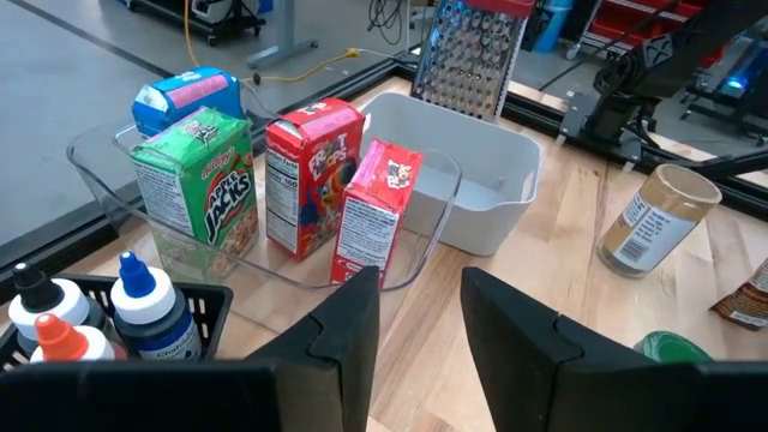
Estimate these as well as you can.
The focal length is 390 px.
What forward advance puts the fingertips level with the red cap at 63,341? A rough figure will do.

~38 millimeters

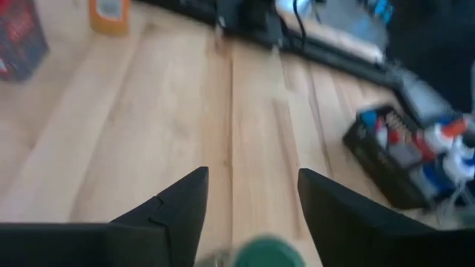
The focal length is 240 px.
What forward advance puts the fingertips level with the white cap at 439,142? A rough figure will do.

~175 millimeters

